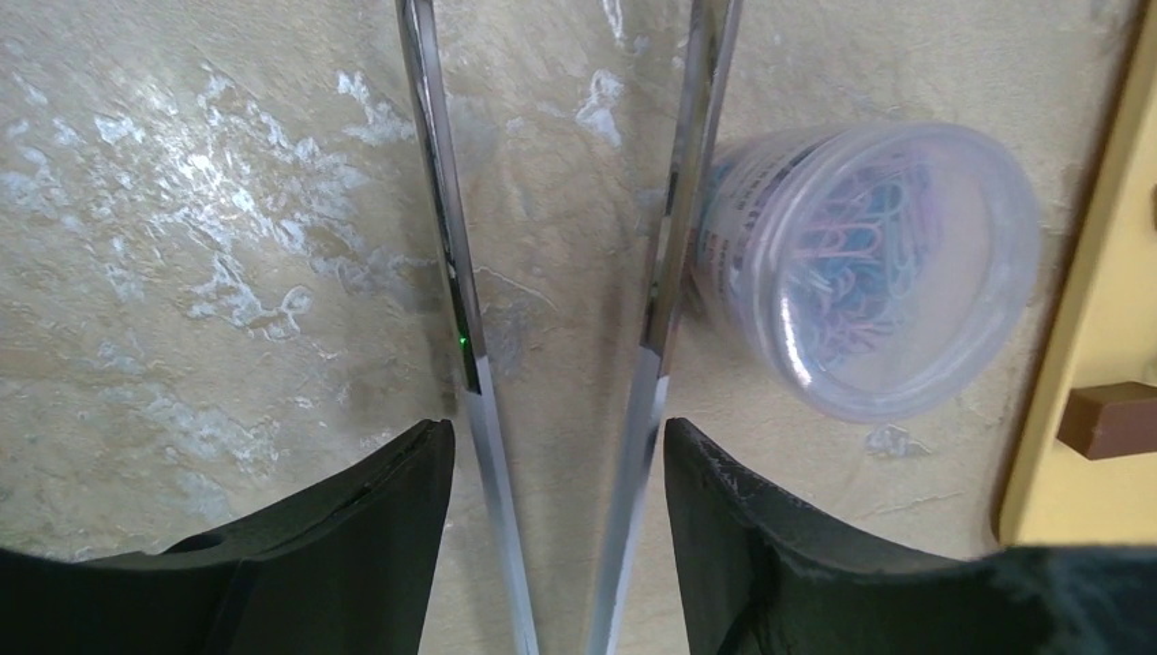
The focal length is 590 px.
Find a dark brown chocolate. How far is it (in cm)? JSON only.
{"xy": [1107, 430], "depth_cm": 19.0}
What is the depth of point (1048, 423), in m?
0.197
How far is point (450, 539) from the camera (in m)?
0.171
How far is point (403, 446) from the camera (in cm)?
11.7
